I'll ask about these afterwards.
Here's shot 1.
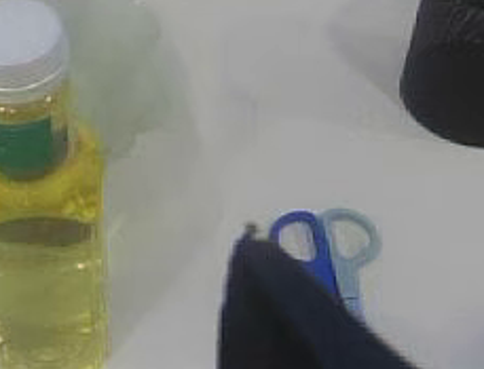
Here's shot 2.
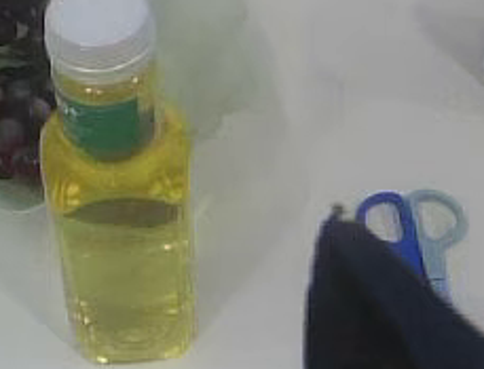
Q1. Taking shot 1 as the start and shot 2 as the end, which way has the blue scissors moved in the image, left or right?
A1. right

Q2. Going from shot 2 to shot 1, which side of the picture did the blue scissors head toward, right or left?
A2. left

